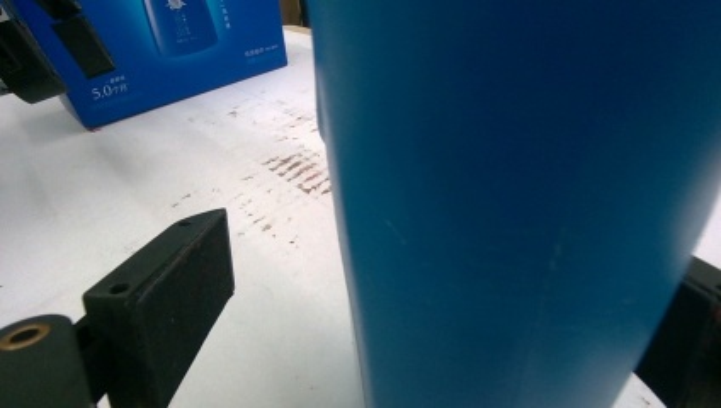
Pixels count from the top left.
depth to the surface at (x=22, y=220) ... 10 inches.
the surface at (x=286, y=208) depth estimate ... 10 inches.
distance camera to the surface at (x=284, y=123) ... 14 inches.
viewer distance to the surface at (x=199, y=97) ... 16 inches.
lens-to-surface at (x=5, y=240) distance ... 9 inches.
